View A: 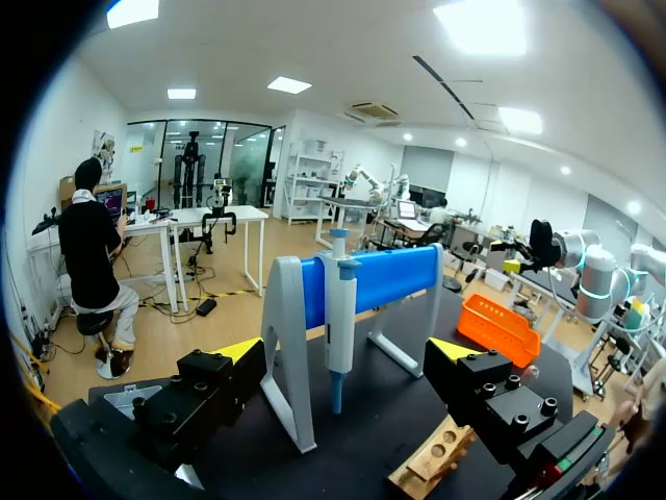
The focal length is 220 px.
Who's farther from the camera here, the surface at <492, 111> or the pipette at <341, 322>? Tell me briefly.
The surface at <492, 111> lies farther out.

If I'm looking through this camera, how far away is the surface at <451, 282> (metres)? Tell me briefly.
About 2.03 m.

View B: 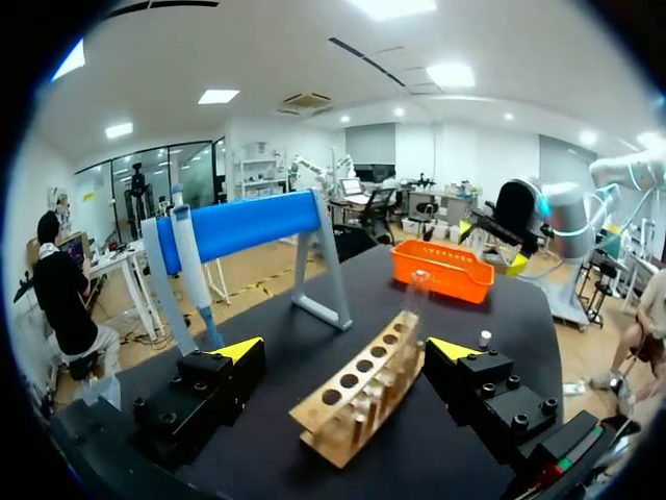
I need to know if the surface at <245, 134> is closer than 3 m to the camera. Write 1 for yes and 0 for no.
0

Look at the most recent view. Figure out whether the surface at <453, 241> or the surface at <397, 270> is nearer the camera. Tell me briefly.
The surface at <397, 270>.

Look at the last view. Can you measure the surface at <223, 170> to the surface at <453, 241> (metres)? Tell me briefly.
Looks like 5.42 m.

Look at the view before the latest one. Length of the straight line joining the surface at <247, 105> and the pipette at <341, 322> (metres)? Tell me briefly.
Approximately 5.33 m.

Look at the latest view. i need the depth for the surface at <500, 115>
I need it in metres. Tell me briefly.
That's 2.69 m.

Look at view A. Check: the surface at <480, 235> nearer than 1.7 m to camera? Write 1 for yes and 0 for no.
0

